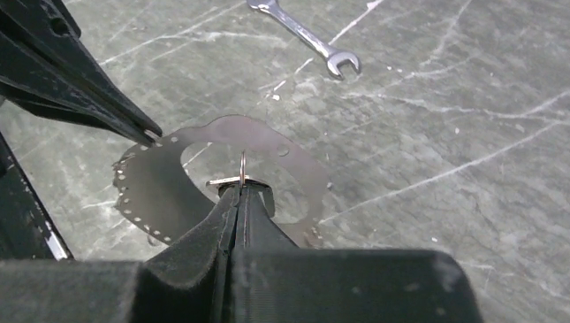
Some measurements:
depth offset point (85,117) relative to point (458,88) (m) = -0.168
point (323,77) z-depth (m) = 0.409
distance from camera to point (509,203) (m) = 0.338
